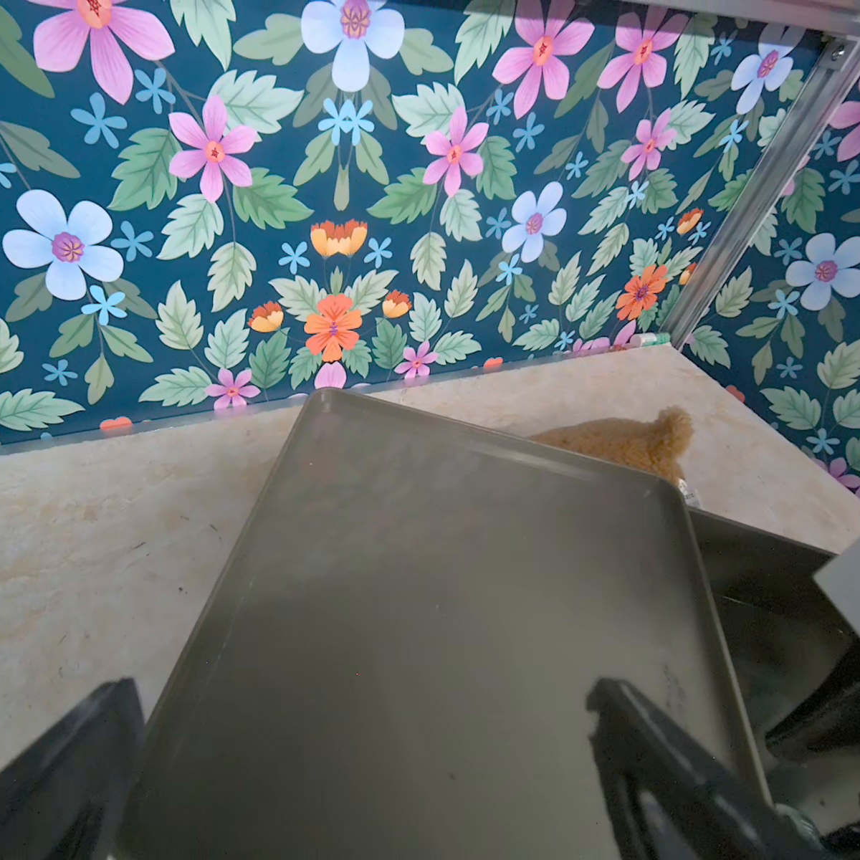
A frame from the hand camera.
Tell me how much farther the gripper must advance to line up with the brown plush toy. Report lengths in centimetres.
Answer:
27.4
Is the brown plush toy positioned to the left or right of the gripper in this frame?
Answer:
right
